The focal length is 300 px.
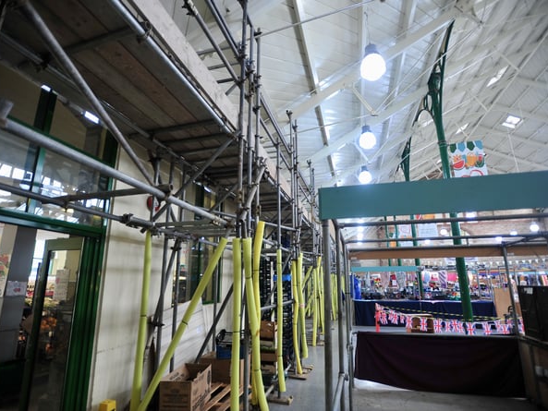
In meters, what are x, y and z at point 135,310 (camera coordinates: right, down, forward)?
(-1.90, 1.44, 4.08)

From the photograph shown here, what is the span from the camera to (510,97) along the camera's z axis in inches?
618

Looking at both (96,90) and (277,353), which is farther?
(277,353)

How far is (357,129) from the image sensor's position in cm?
1062

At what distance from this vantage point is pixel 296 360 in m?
6.13

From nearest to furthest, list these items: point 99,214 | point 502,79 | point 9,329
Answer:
point 99,214 → point 9,329 → point 502,79

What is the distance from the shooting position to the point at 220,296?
6.89m

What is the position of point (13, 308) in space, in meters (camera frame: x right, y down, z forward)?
(-4.68, 1.86, 5.30)

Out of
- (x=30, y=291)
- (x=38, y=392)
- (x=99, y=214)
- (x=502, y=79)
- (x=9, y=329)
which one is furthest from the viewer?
(x=502, y=79)

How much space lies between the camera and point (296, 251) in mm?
6219

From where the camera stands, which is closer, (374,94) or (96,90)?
(96,90)

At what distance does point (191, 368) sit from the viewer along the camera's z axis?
4279mm

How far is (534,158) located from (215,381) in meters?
26.0

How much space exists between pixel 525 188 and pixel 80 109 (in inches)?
184

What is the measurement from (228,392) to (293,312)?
5.85 feet

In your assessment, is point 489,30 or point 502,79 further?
point 502,79

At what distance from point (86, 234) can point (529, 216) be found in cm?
505

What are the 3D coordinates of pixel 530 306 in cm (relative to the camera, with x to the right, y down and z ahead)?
(446, 175, 528)

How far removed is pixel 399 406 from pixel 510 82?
49.1 ft

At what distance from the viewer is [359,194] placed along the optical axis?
2789mm

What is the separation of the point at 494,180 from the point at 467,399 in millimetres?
4690

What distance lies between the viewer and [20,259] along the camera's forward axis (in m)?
5.44

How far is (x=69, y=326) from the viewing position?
3621 millimetres
